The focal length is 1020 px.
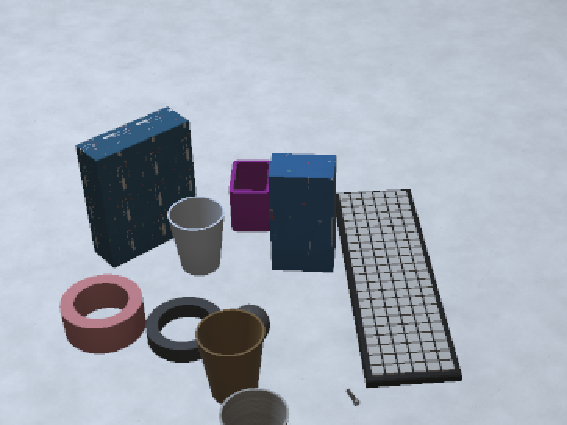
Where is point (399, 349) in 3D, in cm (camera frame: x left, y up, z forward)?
(-15.8, -18.7, 138.7)

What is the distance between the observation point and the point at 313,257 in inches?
60.33

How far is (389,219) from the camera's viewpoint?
1.624m

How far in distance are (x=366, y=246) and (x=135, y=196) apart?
1.174ft

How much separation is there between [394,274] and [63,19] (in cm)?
110.3

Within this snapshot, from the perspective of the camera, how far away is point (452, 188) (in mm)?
1718

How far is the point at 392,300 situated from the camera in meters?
1.468

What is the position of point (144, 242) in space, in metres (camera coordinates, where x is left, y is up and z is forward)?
(0.214, -0.047, 1.587)

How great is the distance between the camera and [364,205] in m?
1.657

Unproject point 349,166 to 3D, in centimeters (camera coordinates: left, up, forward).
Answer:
(-11.4, 8.0, 177.8)

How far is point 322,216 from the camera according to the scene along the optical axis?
1485 millimetres

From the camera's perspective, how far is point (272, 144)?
1839 mm

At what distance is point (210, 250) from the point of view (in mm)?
1520

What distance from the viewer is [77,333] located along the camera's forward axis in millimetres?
1408

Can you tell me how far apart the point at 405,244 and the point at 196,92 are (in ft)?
2.025
